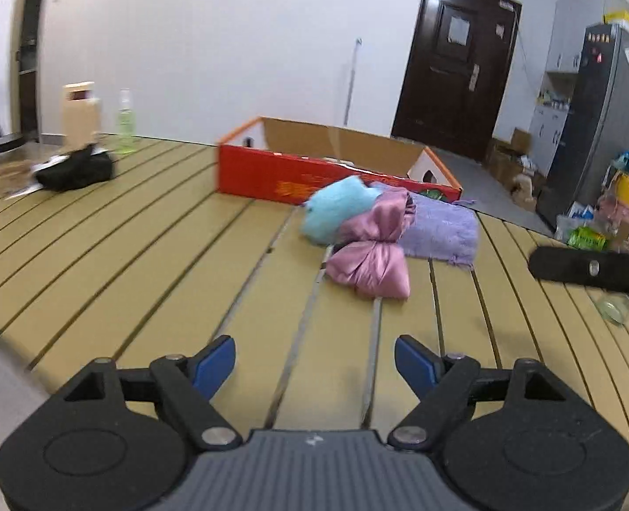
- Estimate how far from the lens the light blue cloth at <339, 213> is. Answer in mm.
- roughly 320 mm
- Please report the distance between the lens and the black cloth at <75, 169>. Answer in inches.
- roughly 15.4 in
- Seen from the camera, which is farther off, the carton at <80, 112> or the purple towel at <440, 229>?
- the carton
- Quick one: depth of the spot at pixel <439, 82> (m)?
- roughly 3.175 m
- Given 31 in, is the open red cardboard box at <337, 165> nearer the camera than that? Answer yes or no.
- yes
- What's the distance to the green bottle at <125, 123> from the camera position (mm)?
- roughly 519 mm
